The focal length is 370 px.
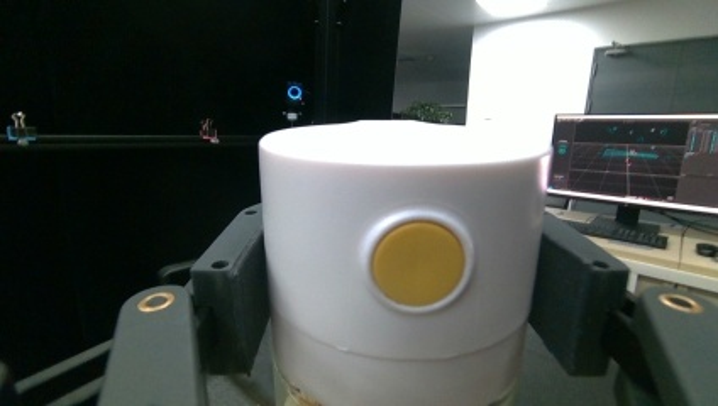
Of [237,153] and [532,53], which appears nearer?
[237,153]

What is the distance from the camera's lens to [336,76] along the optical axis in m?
1.706

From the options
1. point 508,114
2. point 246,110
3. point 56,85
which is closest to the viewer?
point 56,85

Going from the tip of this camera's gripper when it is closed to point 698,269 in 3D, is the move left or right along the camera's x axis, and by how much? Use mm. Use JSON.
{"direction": "right", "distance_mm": 1000}

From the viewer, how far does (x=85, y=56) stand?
43.07 inches

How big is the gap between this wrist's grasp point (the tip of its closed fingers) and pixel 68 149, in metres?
1.325

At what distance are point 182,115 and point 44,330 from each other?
820 mm

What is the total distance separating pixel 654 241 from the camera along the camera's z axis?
128.2cm

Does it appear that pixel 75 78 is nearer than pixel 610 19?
Yes

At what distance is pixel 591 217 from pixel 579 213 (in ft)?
0.220

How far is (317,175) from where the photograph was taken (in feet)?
0.199

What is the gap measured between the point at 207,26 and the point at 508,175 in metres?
1.537

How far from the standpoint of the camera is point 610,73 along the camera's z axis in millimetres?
3210

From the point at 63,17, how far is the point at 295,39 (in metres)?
0.823

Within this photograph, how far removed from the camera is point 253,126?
5.037 feet

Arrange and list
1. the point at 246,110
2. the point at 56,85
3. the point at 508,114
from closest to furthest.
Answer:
the point at 56,85, the point at 246,110, the point at 508,114

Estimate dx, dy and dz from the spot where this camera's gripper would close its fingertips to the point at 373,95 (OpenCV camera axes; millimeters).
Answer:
(69, -565, 1809)

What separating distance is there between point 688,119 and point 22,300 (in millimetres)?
2267

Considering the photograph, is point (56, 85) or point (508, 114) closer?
point (56, 85)

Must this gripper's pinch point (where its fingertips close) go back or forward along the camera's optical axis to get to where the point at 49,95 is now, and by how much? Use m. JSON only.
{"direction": "forward", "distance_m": 0.941}

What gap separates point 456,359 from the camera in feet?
0.217

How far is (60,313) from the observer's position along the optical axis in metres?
1.176

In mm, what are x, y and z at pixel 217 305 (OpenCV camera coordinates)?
(-27, 20, 71)

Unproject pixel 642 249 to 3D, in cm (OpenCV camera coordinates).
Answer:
(94.5, 15.6, 121.6)

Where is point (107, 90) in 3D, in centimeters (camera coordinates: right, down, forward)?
(-78.6, -35.2, 114.6)

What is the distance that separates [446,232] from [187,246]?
5.046ft

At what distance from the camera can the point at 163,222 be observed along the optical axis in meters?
1.352
